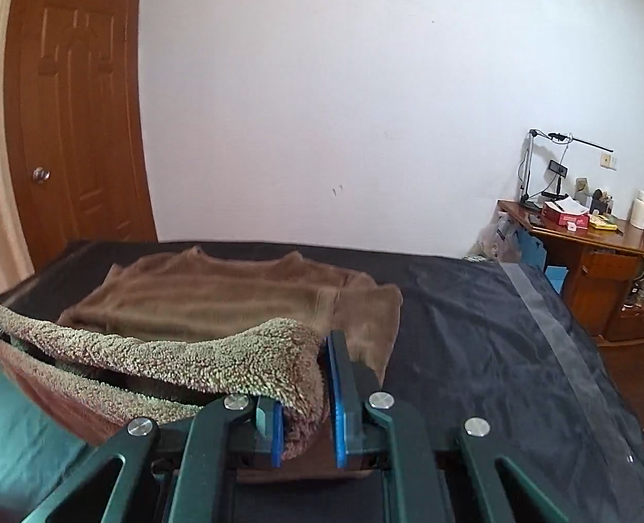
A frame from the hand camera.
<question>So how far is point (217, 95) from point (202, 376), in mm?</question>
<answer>1751</answer>
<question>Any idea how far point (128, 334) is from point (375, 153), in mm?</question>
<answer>1405</answer>
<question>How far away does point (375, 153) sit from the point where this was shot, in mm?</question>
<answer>1514</answer>
